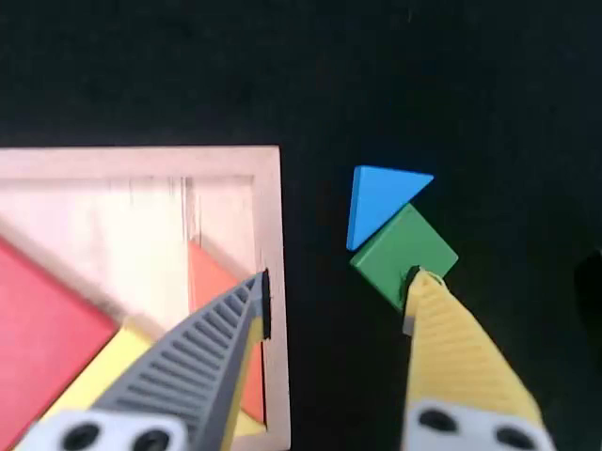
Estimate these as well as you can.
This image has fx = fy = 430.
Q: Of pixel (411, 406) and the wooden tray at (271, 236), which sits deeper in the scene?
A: The wooden tray at (271, 236), I'd say.
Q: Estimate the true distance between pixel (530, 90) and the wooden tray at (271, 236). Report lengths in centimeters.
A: Best guess: 13.8 centimeters.
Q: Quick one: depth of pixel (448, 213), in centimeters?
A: Close to 19.1 centimeters.
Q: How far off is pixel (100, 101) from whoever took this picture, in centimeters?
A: Roughly 15.1 centimeters from the viewpoint.
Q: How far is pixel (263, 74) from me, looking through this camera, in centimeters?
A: Maybe 16.5 centimeters.
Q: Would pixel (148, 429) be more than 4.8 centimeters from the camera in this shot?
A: yes
